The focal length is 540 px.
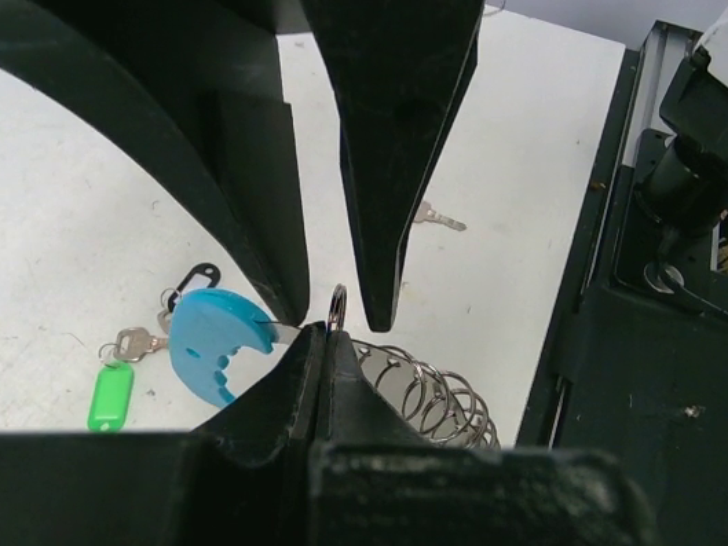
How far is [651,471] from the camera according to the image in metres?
0.34

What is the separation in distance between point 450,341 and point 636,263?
16.8 cm

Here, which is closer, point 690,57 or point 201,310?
point 201,310

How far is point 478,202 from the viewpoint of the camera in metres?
0.46

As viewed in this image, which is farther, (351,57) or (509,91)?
(509,91)

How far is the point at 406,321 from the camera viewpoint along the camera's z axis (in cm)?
38.6

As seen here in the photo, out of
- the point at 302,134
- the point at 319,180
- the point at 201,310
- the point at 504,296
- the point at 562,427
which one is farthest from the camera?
the point at 302,134

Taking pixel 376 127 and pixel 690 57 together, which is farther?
pixel 690 57

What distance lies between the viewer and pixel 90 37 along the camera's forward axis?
0.07m

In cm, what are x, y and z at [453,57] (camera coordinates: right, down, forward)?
(1.2, -2.9, 7.3)

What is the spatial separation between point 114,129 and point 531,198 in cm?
42.1

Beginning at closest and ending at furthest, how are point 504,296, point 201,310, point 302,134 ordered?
1. point 201,310
2. point 504,296
3. point 302,134

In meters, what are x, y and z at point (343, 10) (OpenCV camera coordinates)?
(-0.002, -0.031, 0.064)

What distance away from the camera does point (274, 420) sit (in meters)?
0.08

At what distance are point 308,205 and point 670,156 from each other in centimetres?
28.3

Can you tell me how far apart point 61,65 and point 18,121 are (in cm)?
49.0

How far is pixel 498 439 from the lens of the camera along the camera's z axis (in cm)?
34.3

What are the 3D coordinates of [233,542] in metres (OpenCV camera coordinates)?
(-0.012, 0.024, 0.048)

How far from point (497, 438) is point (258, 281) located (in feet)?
0.84

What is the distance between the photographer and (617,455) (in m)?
0.34

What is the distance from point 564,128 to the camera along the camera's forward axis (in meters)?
0.53

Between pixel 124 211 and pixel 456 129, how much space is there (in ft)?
0.99

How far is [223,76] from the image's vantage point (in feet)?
0.34
